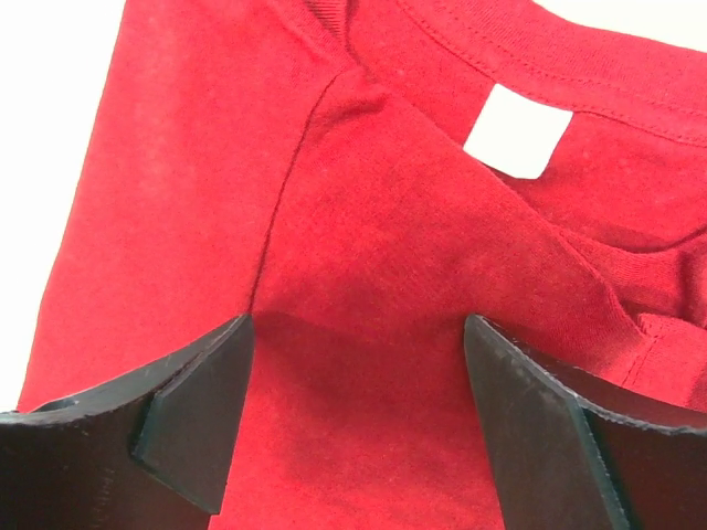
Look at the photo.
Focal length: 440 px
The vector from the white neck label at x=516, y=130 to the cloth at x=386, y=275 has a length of 6cm.
